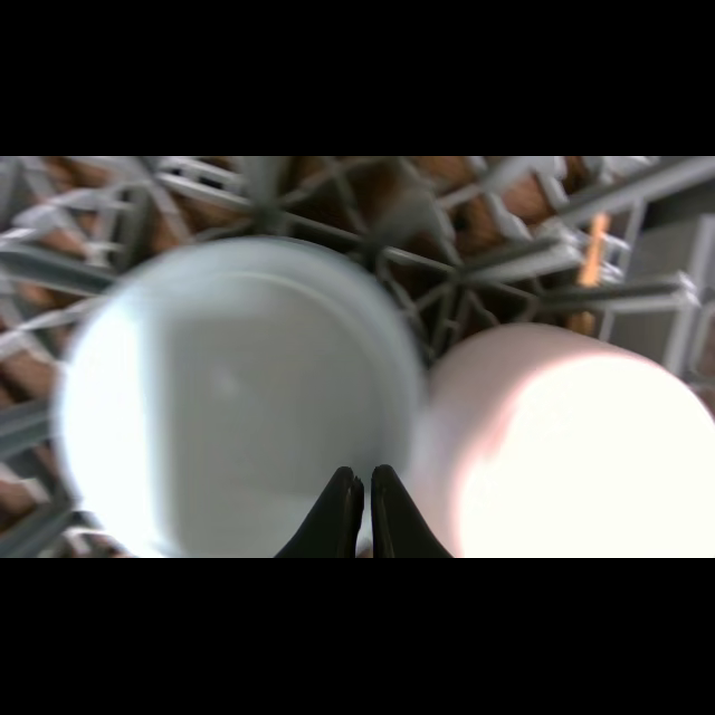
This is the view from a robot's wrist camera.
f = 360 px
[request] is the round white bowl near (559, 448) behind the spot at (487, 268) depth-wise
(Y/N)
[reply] N.
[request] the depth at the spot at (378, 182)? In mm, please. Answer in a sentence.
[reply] The distance from the camera to the spot at (378, 182) is 186 mm.
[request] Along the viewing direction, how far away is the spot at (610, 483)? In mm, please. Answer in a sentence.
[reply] Measured from the camera, the spot at (610, 483) is 116 mm away.
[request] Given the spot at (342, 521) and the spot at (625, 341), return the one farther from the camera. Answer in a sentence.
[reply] Comparing the spot at (625, 341) and the spot at (342, 521), the more distant object is the spot at (625, 341).
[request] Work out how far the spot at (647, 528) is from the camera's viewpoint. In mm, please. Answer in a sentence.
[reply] Along the camera's viewing axis, the spot at (647, 528) is 117 mm out.
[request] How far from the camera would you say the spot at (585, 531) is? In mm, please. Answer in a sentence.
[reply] The image puts the spot at (585, 531) at a depth of 116 mm.
